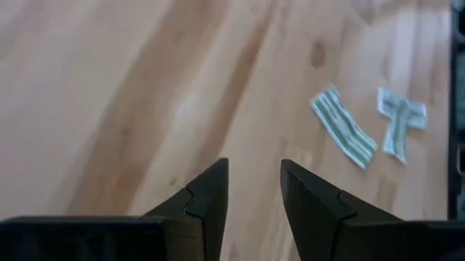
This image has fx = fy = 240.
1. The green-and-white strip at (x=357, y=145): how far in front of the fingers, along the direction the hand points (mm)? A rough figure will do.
Approximately 140 millimeters.
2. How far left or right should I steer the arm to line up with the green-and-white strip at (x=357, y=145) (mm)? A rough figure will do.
Right by 125 millimeters.
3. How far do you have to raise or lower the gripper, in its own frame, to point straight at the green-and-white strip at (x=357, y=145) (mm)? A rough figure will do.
Down by 45 millimeters.
